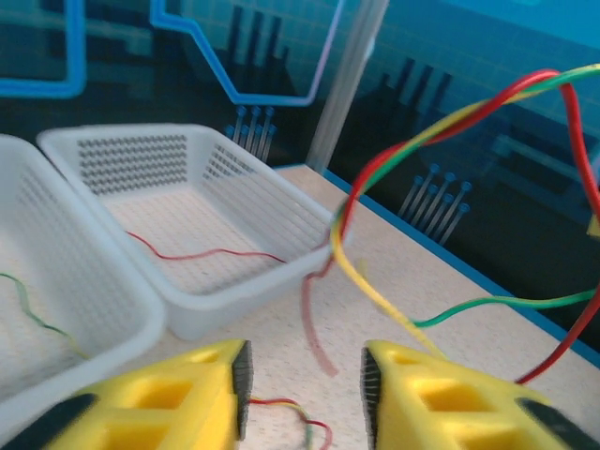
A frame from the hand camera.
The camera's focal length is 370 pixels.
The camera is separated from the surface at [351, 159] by 88.4 centimetres.
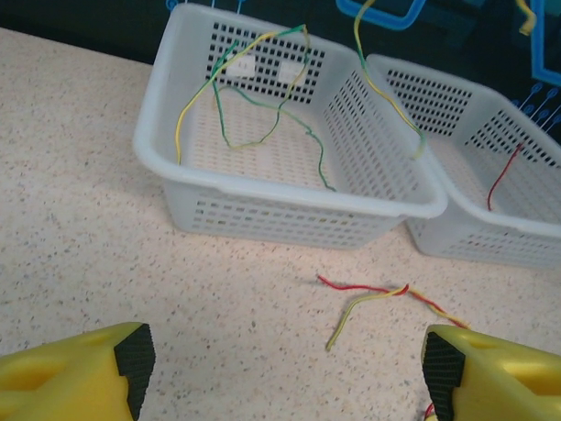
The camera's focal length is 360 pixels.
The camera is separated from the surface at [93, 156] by 36.7 centimetres.
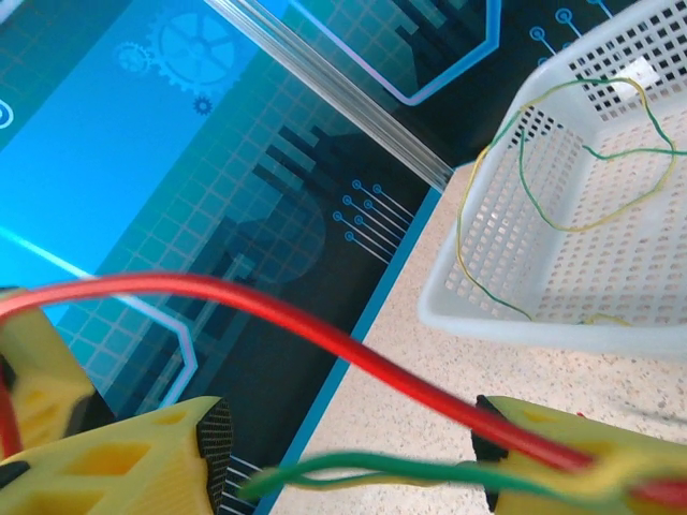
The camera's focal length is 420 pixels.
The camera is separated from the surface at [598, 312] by 35.6 centimetres.
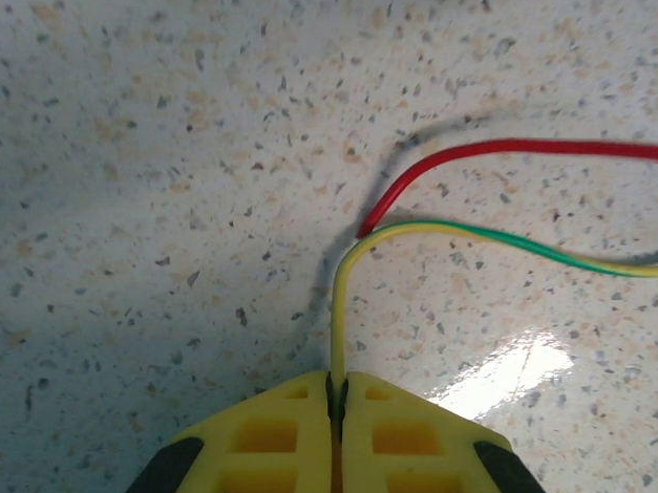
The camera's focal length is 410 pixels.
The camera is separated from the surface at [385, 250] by 10.1 centimetres.
